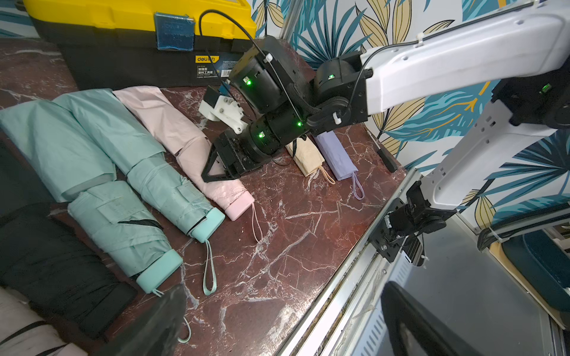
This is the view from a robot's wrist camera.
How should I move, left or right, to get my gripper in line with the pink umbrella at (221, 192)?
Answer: Should be left.
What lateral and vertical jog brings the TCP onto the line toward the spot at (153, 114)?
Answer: Move 0.250 metres to the left and 0.016 metres up.
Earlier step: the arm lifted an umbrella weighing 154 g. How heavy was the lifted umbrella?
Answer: The lifted umbrella weighed 154 g.
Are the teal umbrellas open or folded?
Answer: Folded up
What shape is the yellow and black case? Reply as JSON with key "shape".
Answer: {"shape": "rectangular box"}
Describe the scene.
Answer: Several folded umbrellas in different colours lie on a reddish-brown marbled surface, next to a yellow and black case. Two white and black robot arms reach in from the right. Behind them is a covering with a blue, white and yellow leaf pattern.
